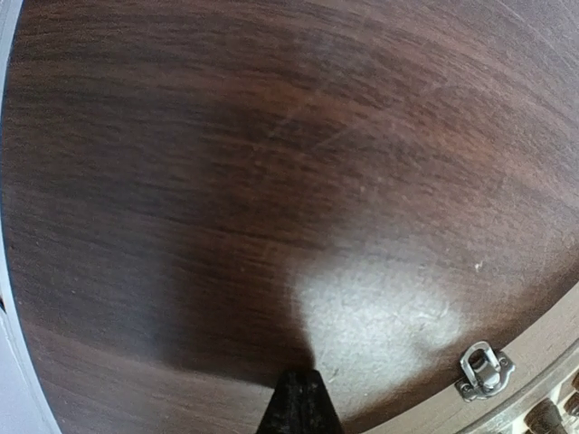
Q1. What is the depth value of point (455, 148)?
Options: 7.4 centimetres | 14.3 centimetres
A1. 7.4 centimetres

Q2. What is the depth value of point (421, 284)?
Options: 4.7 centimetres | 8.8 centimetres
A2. 8.8 centimetres

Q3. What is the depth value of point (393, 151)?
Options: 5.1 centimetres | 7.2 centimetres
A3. 7.2 centimetres

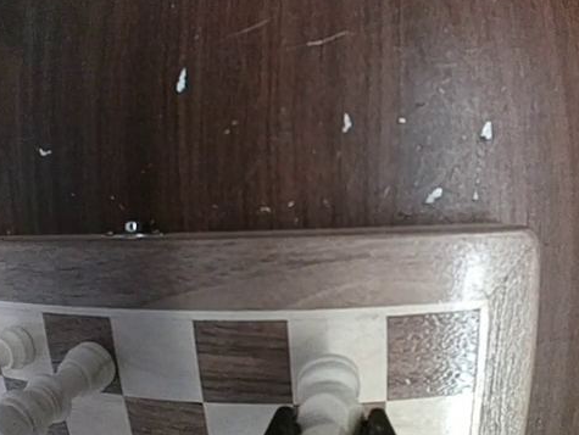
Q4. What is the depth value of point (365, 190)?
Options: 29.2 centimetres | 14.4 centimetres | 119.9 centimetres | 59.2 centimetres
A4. 14.4 centimetres

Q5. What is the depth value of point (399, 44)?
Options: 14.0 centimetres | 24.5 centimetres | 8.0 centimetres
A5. 14.0 centimetres

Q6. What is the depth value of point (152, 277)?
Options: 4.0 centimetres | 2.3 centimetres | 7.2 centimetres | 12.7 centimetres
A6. 12.7 centimetres

